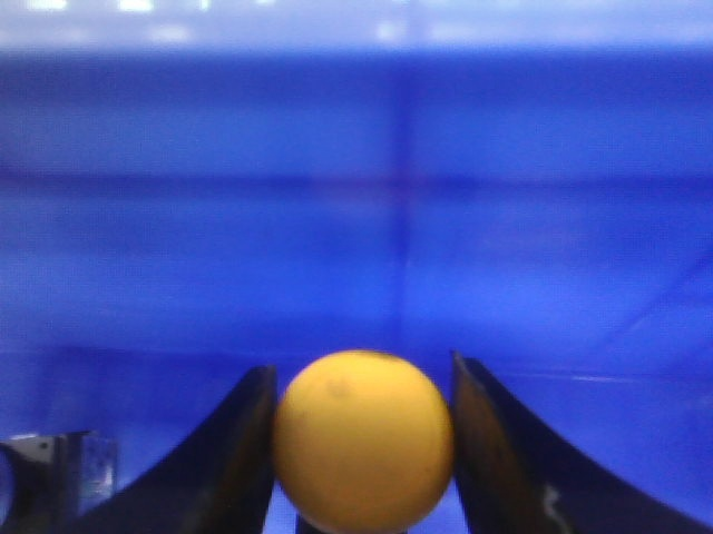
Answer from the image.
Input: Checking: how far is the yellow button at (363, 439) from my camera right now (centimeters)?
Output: 10.1 centimeters
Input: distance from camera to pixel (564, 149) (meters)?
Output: 0.080 meters
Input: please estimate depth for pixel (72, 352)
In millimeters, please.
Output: 196 millimeters
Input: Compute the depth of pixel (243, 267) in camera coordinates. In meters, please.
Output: 0.120 meters
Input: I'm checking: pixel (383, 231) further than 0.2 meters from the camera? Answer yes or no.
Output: No
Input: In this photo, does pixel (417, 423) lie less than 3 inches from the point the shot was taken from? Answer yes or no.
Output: No
